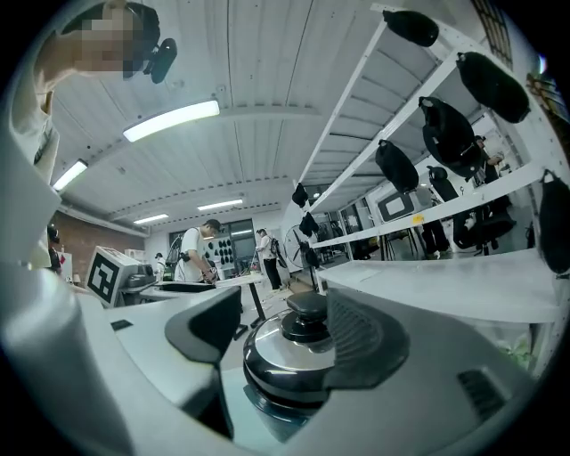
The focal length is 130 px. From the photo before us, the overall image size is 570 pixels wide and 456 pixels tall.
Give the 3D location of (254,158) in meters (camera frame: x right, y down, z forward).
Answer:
(-0.575, -1.361, 2.532)

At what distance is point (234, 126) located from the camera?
1.714 m

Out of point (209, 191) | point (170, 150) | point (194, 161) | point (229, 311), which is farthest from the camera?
point (209, 191)

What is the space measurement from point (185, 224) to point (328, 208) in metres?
5.202

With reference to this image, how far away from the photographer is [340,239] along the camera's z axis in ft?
3.535

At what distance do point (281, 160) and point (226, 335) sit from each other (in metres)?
3.123

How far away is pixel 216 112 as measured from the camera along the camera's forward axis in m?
1.109

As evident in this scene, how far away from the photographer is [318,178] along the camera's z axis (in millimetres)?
1752

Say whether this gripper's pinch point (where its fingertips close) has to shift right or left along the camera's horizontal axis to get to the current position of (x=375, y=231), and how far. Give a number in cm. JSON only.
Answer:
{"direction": "right", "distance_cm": 55.2}

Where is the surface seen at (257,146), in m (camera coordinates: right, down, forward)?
(-0.455, -1.445, 2.243)

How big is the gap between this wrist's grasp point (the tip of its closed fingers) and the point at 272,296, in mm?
3440

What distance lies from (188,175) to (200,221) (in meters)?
2.685

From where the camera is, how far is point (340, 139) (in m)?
1.053

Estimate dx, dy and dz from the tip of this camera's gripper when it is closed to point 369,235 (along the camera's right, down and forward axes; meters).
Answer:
(0.548, 0.012, 0.651)

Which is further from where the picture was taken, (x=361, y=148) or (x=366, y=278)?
(x=361, y=148)

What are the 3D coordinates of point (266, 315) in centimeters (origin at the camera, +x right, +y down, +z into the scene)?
(-27.8, 158.2, 208.5)

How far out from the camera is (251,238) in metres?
4.964

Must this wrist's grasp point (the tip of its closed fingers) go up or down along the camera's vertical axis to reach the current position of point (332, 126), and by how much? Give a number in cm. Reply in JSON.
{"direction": "up", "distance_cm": 83.7}

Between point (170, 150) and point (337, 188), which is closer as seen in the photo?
point (337, 188)

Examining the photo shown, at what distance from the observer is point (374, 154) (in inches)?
24.46

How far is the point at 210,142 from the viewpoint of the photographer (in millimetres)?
1851

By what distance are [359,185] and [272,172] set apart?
2.455 m

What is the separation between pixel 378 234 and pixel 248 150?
2470 millimetres

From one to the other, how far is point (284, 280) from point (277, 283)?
67.5cm

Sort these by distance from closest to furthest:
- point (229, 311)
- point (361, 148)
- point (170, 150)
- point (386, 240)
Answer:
point (229, 311) → point (361, 148) → point (170, 150) → point (386, 240)

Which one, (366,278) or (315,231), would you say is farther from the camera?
(315,231)

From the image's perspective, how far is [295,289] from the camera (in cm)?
304.5
